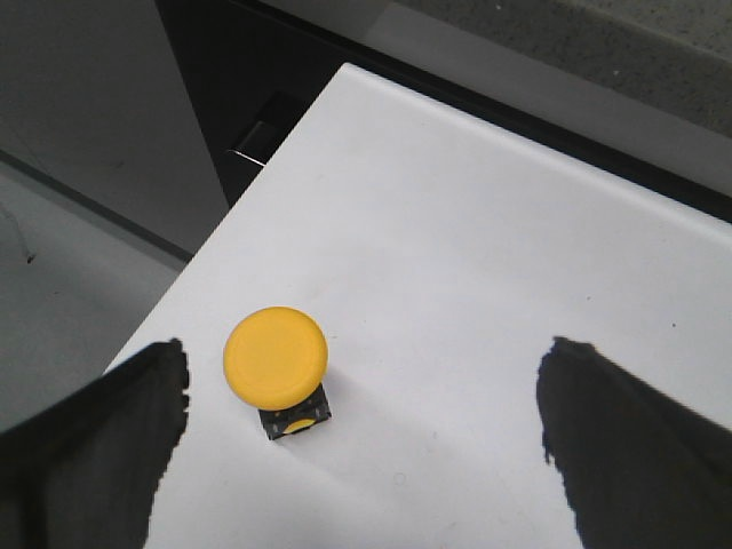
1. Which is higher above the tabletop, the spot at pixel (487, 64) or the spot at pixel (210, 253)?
The spot at pixel (487, 64).
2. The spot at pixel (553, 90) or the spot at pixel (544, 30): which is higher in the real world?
The spot at pixel (544, 30).
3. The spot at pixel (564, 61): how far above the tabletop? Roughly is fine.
2 in.
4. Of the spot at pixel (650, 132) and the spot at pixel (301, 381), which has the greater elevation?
The spot at pixel (301, 381).
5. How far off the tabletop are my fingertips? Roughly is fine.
6 in.
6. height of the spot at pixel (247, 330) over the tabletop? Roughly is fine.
3 in.
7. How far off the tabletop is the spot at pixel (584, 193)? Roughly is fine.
0 in.
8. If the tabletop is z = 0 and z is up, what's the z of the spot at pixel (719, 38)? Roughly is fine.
4 in.
